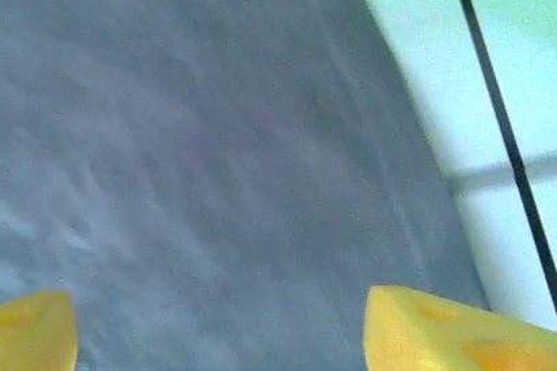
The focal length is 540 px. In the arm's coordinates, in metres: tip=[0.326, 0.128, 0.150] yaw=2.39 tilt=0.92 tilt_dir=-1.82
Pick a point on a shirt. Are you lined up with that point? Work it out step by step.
Shirt: pixel (127, 113)
Spot straight below the gripper: (411, 298)
Error right in the image ≈ -0.137 m
Error up in the image ≈ 0.098 m
Image right, in the arm's axes = (cos(yaw), sin(yaw)) = (cos(2.39), sin(2.39)) = (-0.731, 0.683)
Image up, in the arm's axes = (-sin(yaw), cos(yaw)) = (-0.683, -0.731)
Move = error right * image right + error up * image up = -0.137 * (-0.731, 0.683) + 0.098 * (-0.683, -0.731) = (0.033, -0.165) m
New position = tip + move = (0.326, 0.128) + (0.033, -0.165) = (0.359, -0.037) m
Distance to move = sqrt(0.033^2 + (-0.165)^2) = 0.168 m
Lined up (within 0.02 m)? 0.168 >= 0.02, so no
